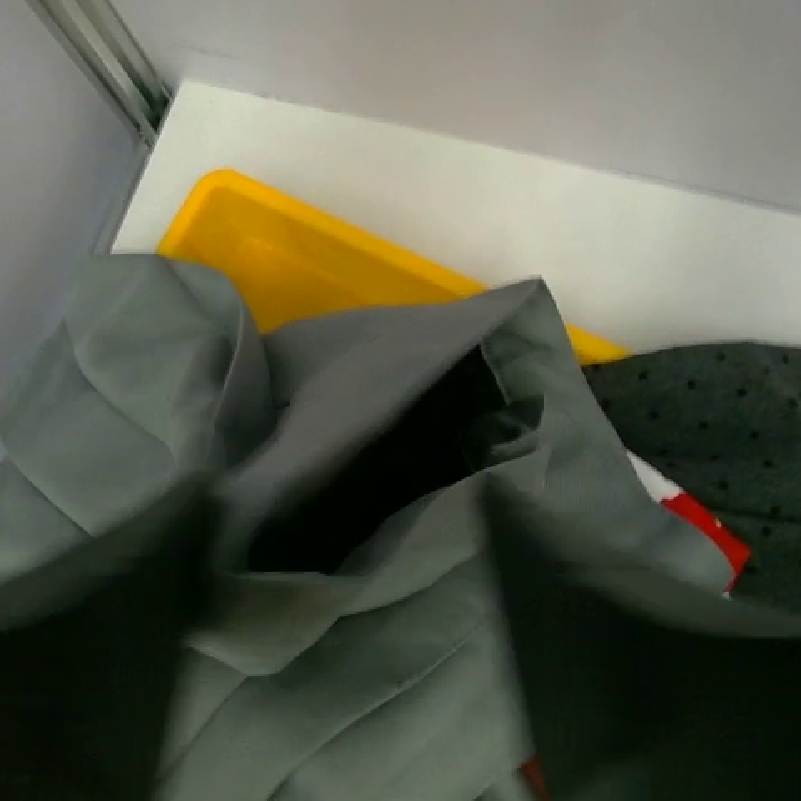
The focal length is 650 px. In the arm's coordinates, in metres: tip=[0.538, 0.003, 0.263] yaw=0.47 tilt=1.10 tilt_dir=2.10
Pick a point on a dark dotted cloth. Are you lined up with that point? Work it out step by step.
Dark dotted cloth: pixel (775, 434)
Where the gripper would land if lowered straight down: (403, 533)
Gap right in the image ≈ 0.178 m
Gap up in the image ≈ 0.043 m
Image right, in the arm's axes = (cos(yaw), sin(yaw)) = (cos(0.47), sin(0.47)) = (0.892, 0.453)
Image up, in the arm's axes = (-sin(yaw), cos(yaw)) = (-0.453, 0.892)
Move = gap right × image right + gap up × image up = 0.178 × (0.892, 0.453) + 0.043 × (-0.453, 0.892) = (0.139, 0.119) m
Goal = tip + move = (0.538, 0.003) + (0.139, 0.119) = (0.677, 0.122) m
Distance to move = √(0.139² + 0.119²) = 0.183 m
Lined up (within 0.02 m)? 0.183 ≥ 0.02, so no
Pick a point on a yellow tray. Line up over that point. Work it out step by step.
Yellow tray: pixel (299, 262)
Where the gripper would land if lowered straight down: (403, 533)
Gap right in the image ≈ -0.067 m
Gap up in the image ≈ 0.177 m
Image right, in the arm's axes = (cos(yaw), sin(yaw)) = (cos(0.47), sin(0.47)) = (0.892, 0.453)
Image up, in the arm's axes = (-sin(yaw), cos(yaw)) = (-0.453, 0.892)
Move = gap right × image right + gap up × image up = -0.067 × (0.892, 0.453) + 0.177 × (-0.453, 0.892) = (-0.140, 0.128) m
Goal = tip + move = (0.538, 0.003) + (-0.140, 0.128) = (0.398, 0.131) m
Distance to move = √((-0.140)² + 0.128²) = 0.190 m
Lined up already (within 0.02 m)? 0.190 ≥ 0.02, so no
